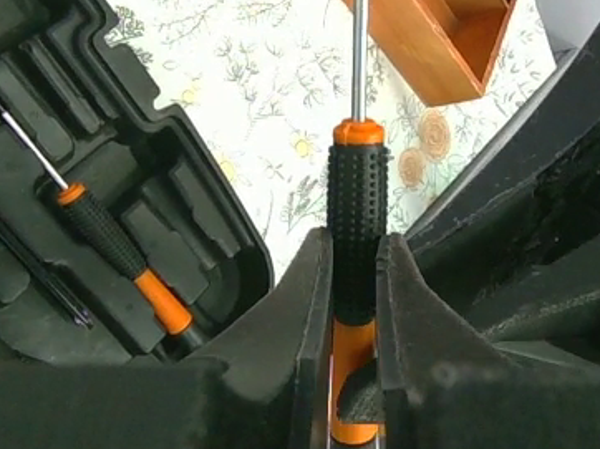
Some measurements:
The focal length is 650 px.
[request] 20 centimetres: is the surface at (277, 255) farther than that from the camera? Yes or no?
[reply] yes
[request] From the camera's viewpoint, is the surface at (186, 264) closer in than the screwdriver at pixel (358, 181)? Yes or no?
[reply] no
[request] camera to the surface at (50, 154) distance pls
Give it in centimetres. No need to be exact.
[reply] 25 centimetres
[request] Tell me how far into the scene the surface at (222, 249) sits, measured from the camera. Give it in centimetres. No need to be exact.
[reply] 31 centimetres
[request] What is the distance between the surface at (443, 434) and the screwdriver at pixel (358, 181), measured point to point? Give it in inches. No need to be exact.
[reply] 4 inches
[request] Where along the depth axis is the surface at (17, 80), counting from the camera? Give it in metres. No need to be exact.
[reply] 0.24 metres
